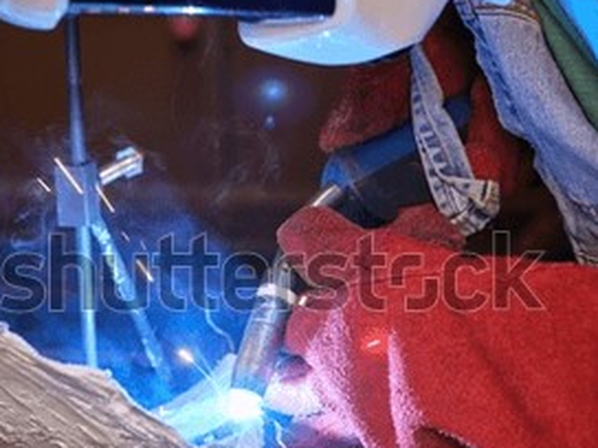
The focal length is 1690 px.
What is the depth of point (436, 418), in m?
0.97
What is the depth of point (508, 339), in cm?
97.6
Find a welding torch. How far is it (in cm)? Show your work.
Location: (352, 198)
Opposite edges: (231, 394), (410, 124)
Size in the image = √((410 - 231)² + (394 - 124)²) = 324 px
Actual size ≈ 21.5 cm
Distance from the camera = focal length × actual size / size in the image = 1690 × 21.5 / 324 = 112.1 cm
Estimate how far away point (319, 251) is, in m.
1.07
